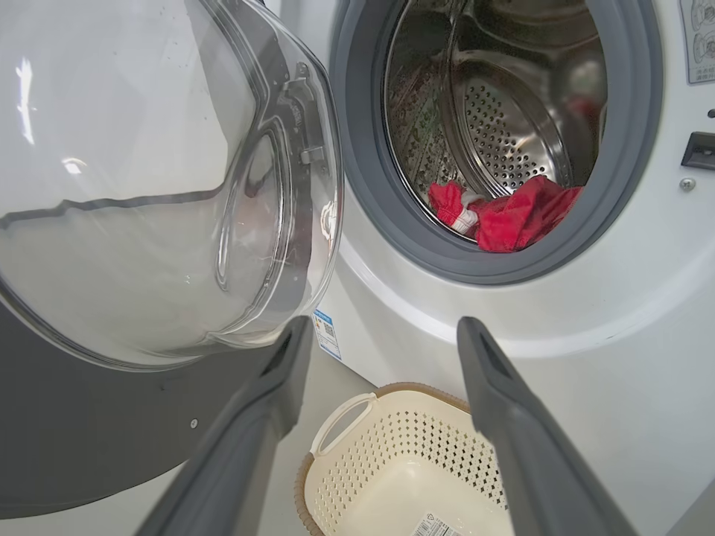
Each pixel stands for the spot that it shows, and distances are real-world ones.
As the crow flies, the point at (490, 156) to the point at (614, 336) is 16.9 in.
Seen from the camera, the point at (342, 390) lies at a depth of 26.3 in.
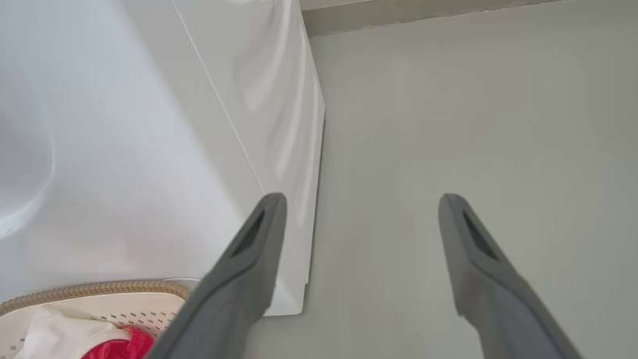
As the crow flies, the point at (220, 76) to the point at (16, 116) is 5.7 in.
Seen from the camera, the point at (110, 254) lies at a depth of 15.2 in.
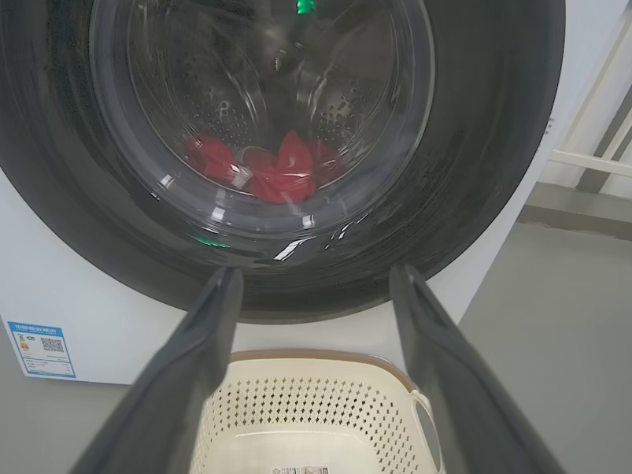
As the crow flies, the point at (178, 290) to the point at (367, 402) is 12.6 in.
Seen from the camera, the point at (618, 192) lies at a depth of 57.8 in.
